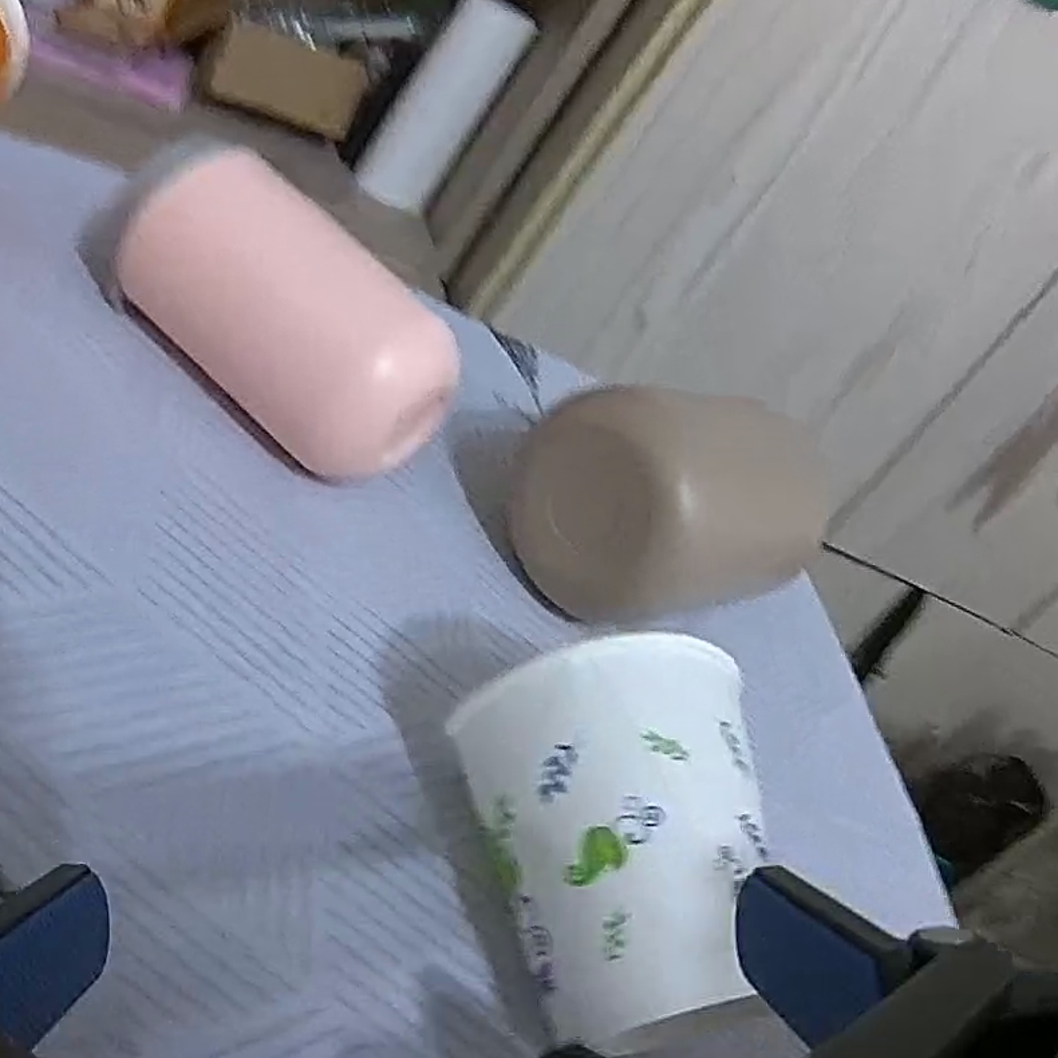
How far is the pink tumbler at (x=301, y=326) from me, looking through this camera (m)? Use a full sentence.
Along the camera's viewing axis, the pink tumbler at (x=301, y=326) is 0.262 m out.
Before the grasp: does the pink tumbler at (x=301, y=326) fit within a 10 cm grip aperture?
Yes.
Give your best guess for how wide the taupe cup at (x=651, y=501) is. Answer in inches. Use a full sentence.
The estimated width of the taupe cup at (x=651, y=501) is 2.7 in.
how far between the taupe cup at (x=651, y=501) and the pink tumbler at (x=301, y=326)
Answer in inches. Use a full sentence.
The taupe cup at (x=651, y=501) and the pink tumbler at (x=301, y=326) sit about 4.2 in from each other.
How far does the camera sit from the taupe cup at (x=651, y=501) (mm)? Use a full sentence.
The range from the camera to the taupe cup at (x=651, y=501) is 271 mm.
